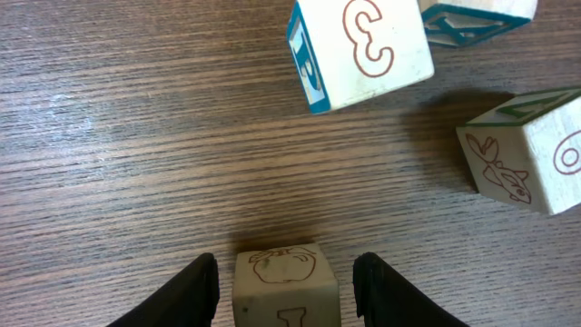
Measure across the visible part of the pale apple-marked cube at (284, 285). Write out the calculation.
True span ≈ 3.0 cm
Opposite edges: (234, 285), (338, 285)
Apparent span = 338 − 234 = 104 px
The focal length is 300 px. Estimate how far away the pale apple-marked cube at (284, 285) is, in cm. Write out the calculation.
Distance from the camera = focal length × true span ÷ apparent span = 300 × 3.0 ÷ 104 = 8.7 cm
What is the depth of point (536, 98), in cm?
10.0
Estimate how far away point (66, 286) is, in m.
0.106
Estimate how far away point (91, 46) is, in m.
0.098
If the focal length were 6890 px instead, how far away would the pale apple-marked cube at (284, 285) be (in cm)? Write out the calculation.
Distance from the camera = focal length × true span ÷ apparent span = 6890 × 3.0 ÷ 104 = 198.8 cm
